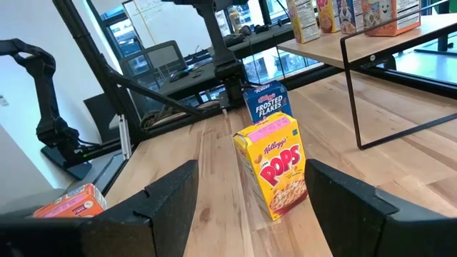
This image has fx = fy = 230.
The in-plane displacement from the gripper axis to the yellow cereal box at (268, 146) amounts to 31 mm to the right and 59 mm down.
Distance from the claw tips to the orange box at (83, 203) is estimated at 266 mm.
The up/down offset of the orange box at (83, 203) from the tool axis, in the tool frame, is 126 mm down.
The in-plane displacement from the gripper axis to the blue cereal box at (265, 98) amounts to 48 mm to the right and 40 mm down.
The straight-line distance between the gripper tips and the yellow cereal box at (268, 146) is 166 mm.
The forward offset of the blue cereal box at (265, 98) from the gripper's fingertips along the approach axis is 314 mm.
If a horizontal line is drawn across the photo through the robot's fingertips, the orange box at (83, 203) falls below it.
